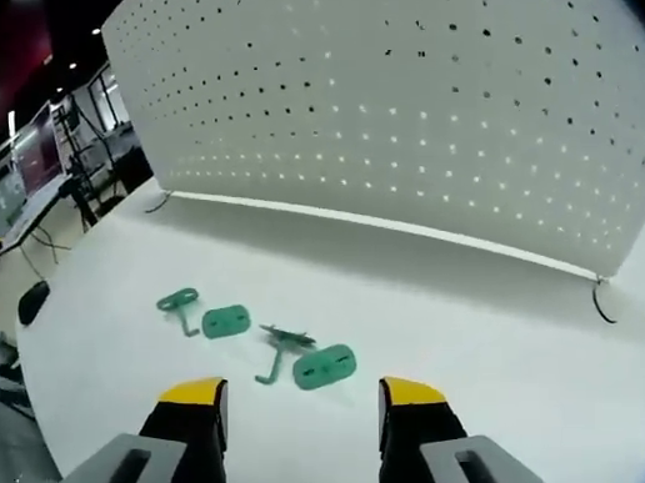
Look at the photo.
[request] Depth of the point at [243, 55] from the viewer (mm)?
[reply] Its depth is about 205 millimeters.
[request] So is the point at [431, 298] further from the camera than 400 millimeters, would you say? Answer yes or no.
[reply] No.
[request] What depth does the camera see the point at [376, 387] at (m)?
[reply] Estimated at 0.158 meters.
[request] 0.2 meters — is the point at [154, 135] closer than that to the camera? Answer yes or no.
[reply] No.
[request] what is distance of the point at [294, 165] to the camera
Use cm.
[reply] Approximately 27.9 centimeters.
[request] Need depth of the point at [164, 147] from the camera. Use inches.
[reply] 13.7 inches.
